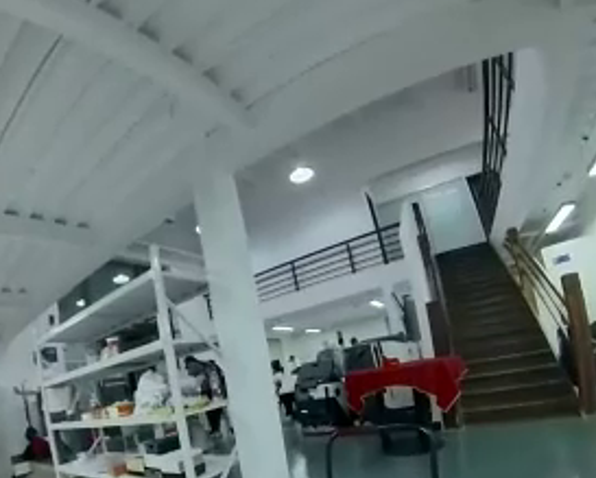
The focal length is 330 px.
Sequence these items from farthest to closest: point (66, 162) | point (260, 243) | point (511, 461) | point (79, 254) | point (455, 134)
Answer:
point (260, 243) → point (455, 134) → point (79, 254) → point (66, 162) → point (511, 461)

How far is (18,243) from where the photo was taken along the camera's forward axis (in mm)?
2720

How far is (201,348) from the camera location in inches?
82.28

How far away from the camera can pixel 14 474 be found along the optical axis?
317.9cm

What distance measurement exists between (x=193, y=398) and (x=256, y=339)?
0.563 meters

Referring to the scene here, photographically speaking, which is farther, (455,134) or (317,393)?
(455,134)

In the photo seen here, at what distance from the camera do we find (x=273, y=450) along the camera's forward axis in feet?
5.814

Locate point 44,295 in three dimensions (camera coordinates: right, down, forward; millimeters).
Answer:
(-3314, 509, 3601)

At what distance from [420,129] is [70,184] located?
21.950 feet

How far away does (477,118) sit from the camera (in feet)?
22.455

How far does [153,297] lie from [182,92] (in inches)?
51.05

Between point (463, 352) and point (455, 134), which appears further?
point (455, 134)

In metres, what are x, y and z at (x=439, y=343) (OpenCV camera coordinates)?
(1.463, 0.955, 3.214)

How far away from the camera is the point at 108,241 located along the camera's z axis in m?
2.884

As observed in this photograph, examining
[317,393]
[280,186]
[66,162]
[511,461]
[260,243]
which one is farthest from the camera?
[260,243]

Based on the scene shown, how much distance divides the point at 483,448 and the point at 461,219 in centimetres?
702.5

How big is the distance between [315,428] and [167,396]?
2.688 m

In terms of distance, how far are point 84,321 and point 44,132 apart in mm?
1414

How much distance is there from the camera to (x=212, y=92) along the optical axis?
200.9cm

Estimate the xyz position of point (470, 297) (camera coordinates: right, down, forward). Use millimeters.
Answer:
(2768, 770, 5208)

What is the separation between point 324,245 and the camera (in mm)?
8758

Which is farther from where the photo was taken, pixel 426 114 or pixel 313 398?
pixel 426 114

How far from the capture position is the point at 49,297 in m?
3.597
